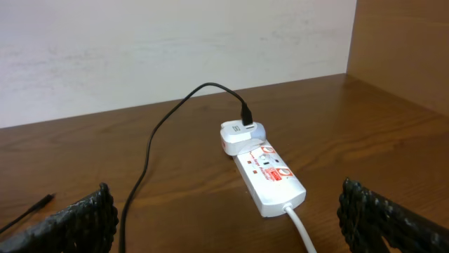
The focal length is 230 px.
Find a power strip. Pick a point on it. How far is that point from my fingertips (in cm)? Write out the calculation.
Where the fingertips would meet: at (221, 209), depth ≈ 9.5 cm
Power strip: at (276, 189), depth ≈ 28.6 cm
Ahead = object depth - fingertip depth = 28.6 - 9.5 = 19.1 cm
Right of the fingertips ≈ 6.9 cm
Down from the fingertips ≈ 4.5 cm
Straight-line distance = √(ahead² + right² + down²) = √(19.1² + 6.9² + 4.5²) = 20.8 cm
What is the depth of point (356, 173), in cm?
33.2
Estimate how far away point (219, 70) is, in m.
0.61
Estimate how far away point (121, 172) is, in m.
0.38
